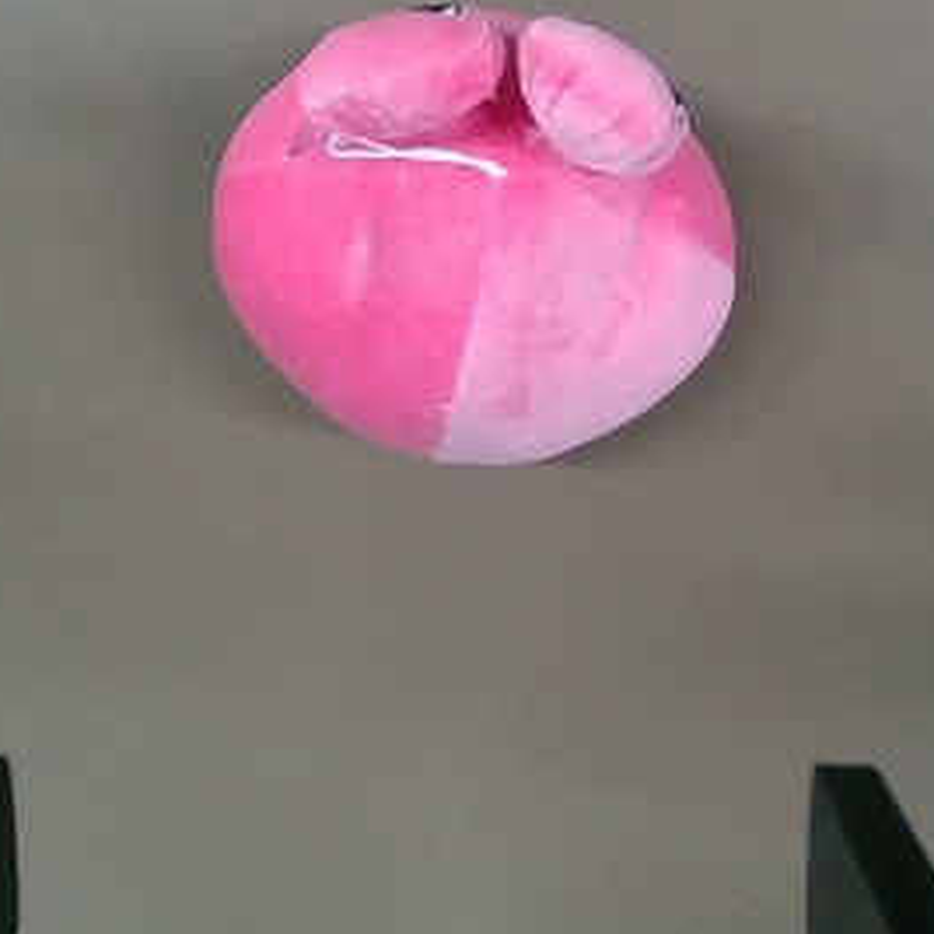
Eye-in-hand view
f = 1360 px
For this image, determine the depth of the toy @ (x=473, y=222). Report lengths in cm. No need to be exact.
About 42 centimetres.
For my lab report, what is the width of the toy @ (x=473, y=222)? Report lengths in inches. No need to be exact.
About 7 inches.
